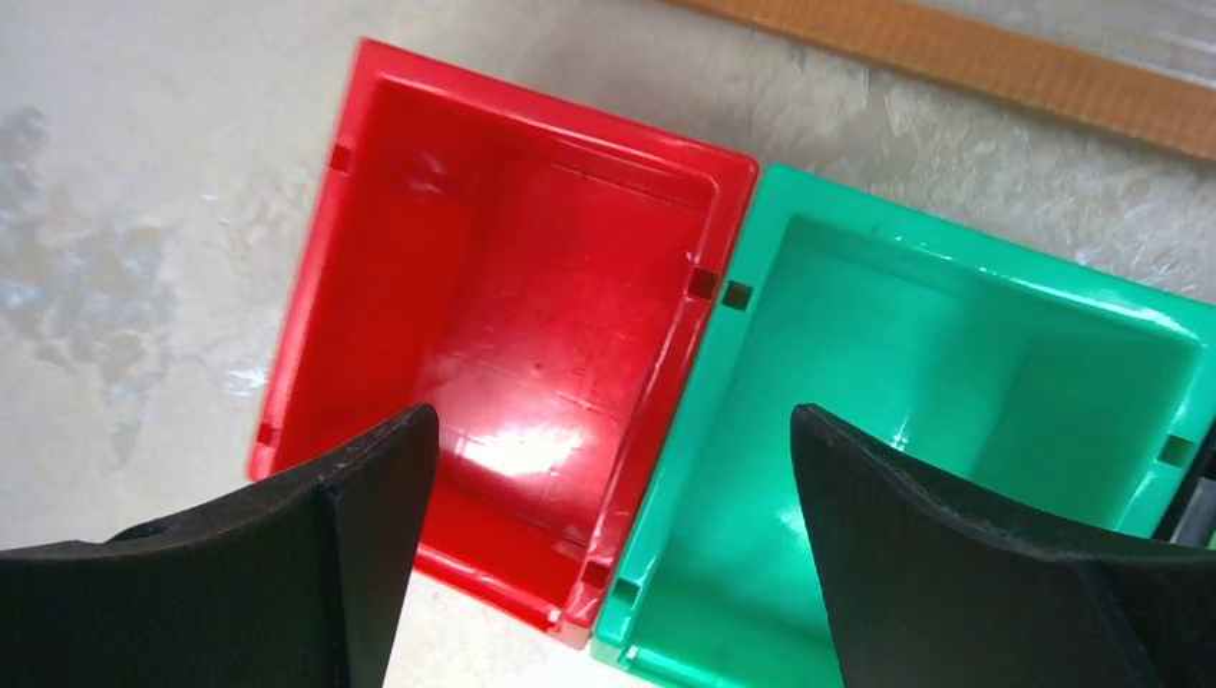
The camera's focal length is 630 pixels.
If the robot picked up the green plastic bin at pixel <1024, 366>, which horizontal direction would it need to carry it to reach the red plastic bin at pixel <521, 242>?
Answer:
left
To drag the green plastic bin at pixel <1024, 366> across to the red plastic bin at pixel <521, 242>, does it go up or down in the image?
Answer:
up
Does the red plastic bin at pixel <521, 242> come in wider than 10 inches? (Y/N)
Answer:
N
